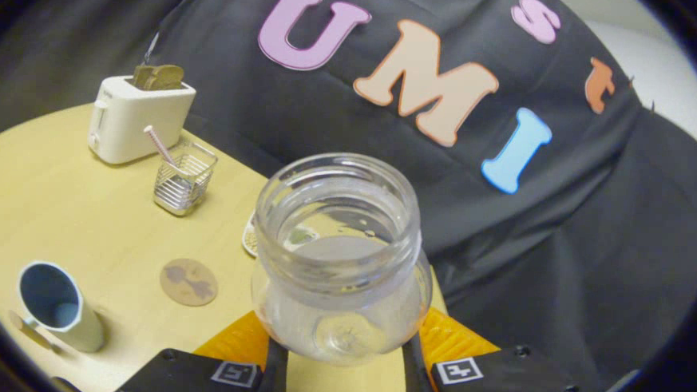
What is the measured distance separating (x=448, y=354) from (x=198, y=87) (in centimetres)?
97.0

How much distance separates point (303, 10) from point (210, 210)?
685 millimetres

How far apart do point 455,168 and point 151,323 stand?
78.7cm

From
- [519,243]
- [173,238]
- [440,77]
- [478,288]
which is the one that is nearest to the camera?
[173,238]

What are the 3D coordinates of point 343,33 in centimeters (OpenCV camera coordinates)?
(-1.3, -51.9, 60.0)

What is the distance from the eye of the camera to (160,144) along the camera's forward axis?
0.309 m

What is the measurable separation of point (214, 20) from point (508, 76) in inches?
38.10

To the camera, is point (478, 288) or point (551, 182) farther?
point (478, 288)

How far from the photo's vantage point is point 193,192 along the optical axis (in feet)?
1.267

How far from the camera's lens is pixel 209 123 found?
0.757 m

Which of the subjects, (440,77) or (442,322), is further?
(440,77)

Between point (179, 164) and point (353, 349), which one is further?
point (179, 164)

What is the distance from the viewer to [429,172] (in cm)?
72.5

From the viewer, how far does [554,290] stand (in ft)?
2.092

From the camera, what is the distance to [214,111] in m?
0.739

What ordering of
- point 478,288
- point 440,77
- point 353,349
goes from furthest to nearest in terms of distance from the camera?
1. point 478,288
2. point 440,77
3. point 353,349

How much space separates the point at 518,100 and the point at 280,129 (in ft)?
2.373

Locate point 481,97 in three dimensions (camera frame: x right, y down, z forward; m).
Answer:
(0.375, -0.318, 0.623)

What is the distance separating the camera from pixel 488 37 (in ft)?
1.797

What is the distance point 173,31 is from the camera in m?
0.620

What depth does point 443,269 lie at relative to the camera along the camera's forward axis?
833 millimetres

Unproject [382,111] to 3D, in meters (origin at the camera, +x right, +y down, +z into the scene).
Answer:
(0.091, -0.265, 0.677)

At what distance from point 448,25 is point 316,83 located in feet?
1.425
